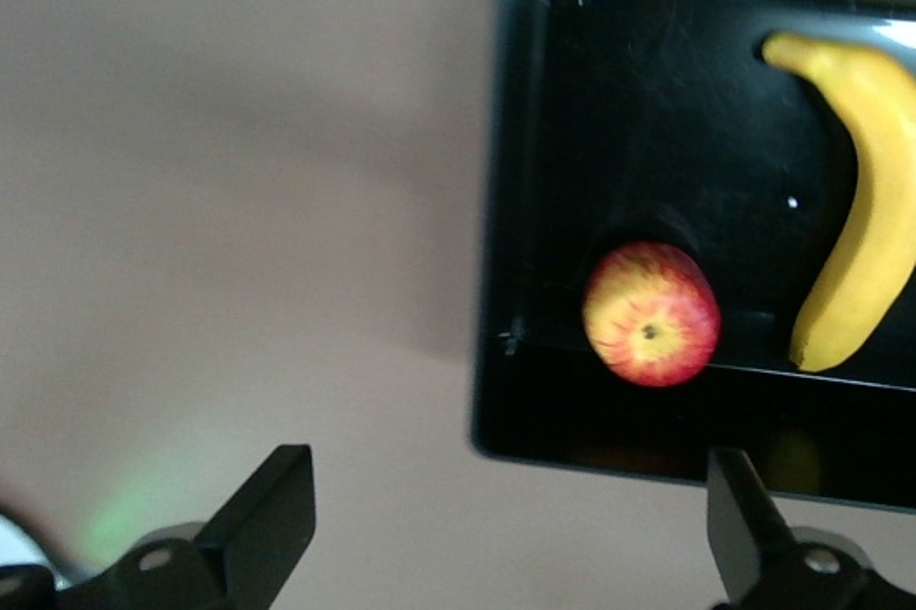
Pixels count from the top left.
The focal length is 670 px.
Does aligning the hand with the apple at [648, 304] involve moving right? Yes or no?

Yes

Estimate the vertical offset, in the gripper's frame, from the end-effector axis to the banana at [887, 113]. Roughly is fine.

Move 10 centimeters up.

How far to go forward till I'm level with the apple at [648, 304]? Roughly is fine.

18 centimeters forward.

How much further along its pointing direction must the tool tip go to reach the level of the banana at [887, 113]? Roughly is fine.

It's 17 centimeters.

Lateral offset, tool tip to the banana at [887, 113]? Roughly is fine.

Maybe 17 centimeters to the right.

